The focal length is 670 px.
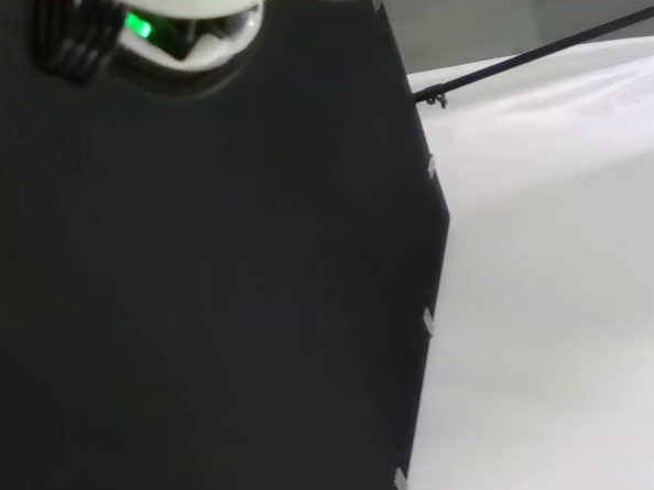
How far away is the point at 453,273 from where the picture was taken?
1.061 m

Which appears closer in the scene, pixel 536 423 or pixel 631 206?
pixel 536 423

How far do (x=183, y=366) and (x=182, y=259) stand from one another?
0.073 meters

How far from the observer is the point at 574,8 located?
1639 millimetres

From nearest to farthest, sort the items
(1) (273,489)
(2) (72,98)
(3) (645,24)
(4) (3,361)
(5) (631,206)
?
(4) (3,361)
(2) (72,98)
(1) (273,489)
(5) (631,206)
(3) (645,24)

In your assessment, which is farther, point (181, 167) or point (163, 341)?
point (181, 167)

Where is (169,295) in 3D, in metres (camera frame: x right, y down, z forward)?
(-0.105, 0.034, 0.446)

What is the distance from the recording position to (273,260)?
58.0 centimetres

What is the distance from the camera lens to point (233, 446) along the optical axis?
1.635 ft

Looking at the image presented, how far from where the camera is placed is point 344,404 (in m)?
0.682

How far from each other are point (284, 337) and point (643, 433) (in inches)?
17.49

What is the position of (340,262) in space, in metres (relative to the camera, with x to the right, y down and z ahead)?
(0.015, 0.019, 0.713)

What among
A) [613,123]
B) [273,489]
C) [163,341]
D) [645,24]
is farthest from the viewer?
[645,24]

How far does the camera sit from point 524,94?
1.308m

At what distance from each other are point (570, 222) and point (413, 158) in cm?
26.5

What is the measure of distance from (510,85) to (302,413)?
0.959 m

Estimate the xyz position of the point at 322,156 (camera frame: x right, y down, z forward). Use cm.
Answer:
(-0.5, -9.2, 69.7)

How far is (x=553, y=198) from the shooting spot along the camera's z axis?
1092 millimetres

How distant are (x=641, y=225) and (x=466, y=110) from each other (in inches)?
18.29

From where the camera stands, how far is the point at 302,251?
63.2 centimetres

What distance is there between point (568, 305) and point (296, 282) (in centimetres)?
47.6

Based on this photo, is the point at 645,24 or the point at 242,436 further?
the point at 645,24

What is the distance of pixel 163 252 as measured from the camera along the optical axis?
0.446 m
